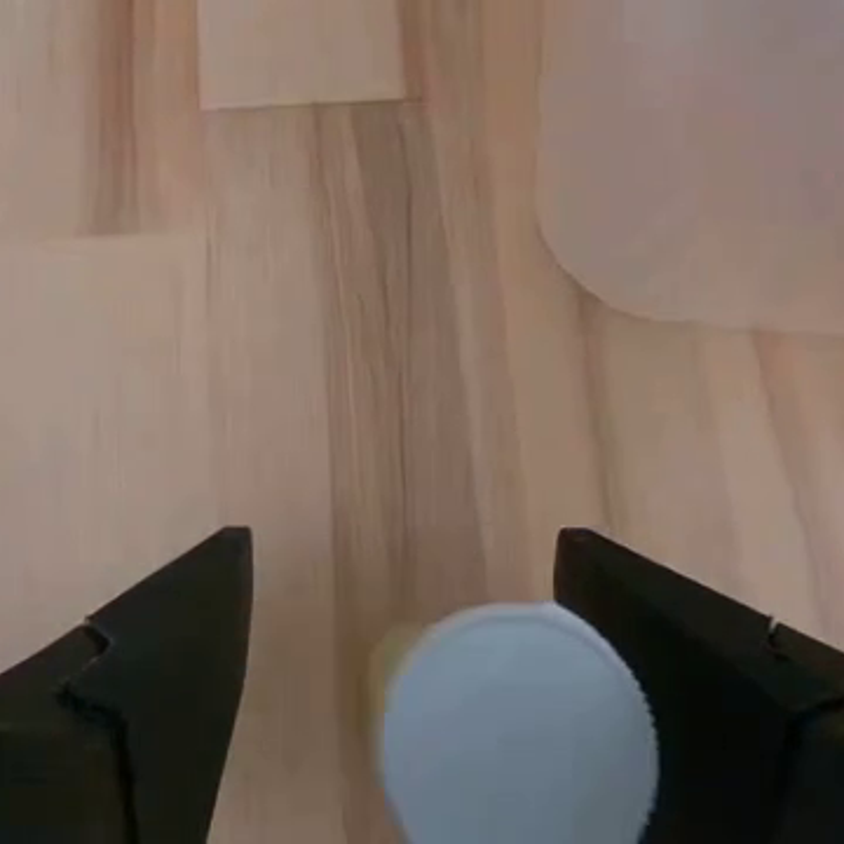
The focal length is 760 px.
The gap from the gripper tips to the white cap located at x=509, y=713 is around 4.3 centimetres.
